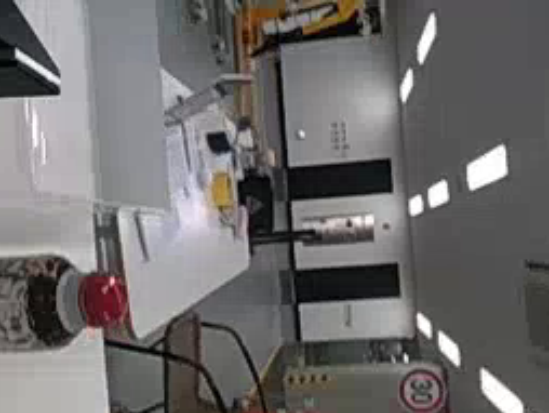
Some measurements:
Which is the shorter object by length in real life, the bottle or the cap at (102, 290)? the cap
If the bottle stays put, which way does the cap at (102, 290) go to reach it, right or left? left
